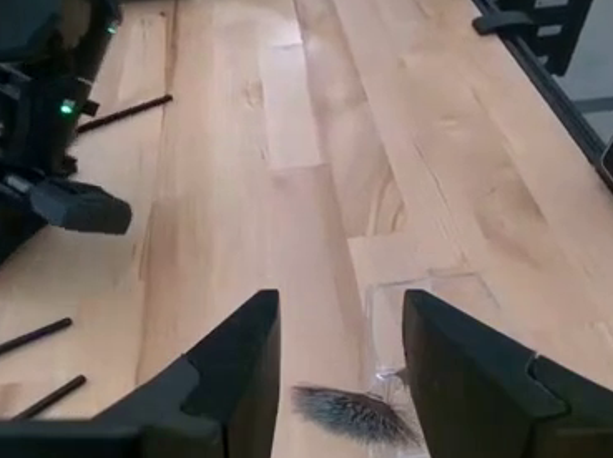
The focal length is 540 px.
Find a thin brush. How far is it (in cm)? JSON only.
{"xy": [351, 415], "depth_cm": 29.2}
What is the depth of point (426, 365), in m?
0.09
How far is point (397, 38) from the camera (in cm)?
56.1
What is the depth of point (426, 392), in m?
0.09
